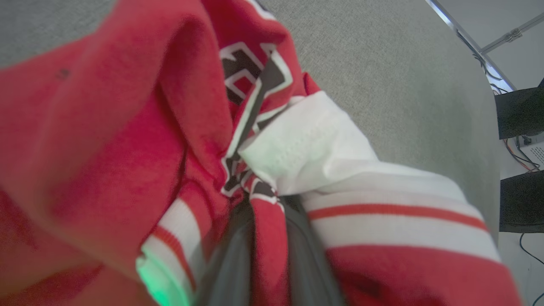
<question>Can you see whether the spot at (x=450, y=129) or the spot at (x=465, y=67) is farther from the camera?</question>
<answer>the spot at (x=465, y=67)</answer>
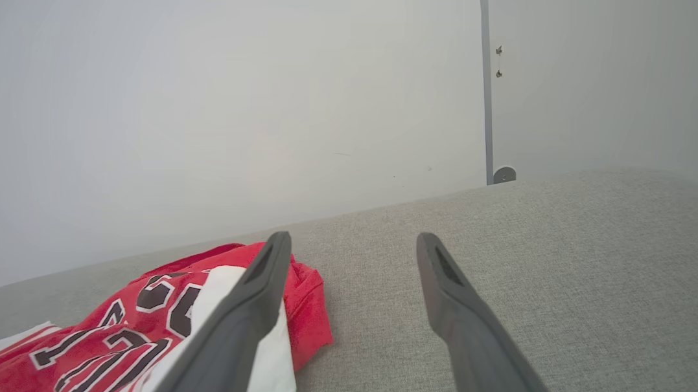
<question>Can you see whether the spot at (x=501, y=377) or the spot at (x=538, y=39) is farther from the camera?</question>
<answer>the spot at (x=538, y=39)</answer>
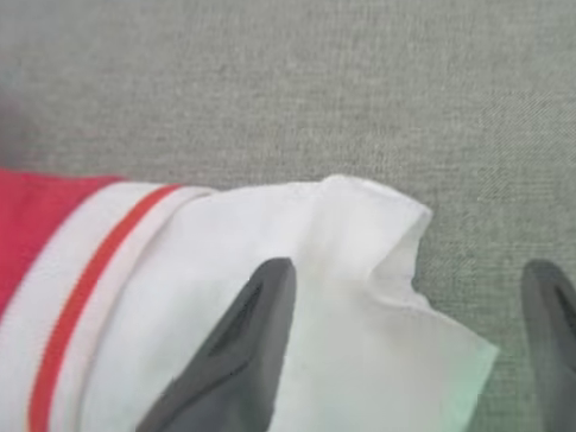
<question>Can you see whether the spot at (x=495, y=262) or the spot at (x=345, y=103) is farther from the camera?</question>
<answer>the spot at (x=345, y=103)</answer>
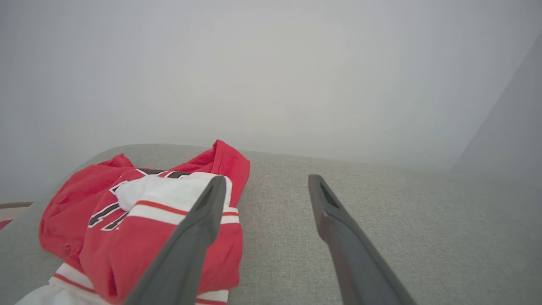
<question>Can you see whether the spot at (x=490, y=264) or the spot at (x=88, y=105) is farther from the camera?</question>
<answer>the spot at (x=88, y=105)</answer>
